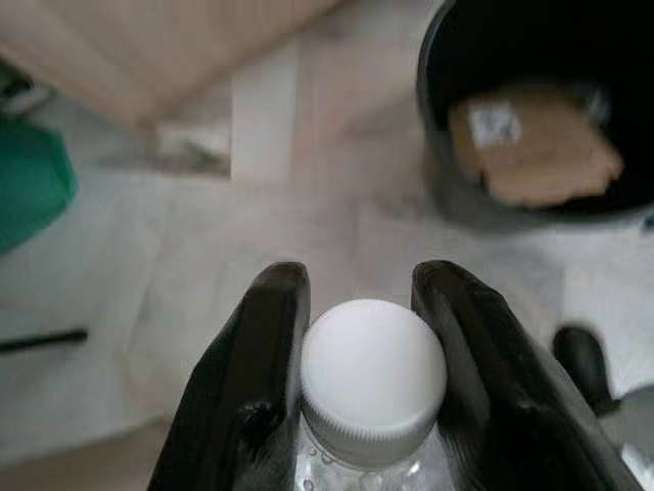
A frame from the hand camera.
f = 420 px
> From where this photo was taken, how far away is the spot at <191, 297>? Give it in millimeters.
750 mm
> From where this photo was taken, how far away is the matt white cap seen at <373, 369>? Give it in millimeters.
73 mm
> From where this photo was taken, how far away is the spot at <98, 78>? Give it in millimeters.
558 mm
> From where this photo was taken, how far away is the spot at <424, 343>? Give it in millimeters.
76 mm
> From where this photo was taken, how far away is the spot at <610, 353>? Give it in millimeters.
599 mm
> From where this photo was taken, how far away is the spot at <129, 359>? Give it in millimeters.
779 mm
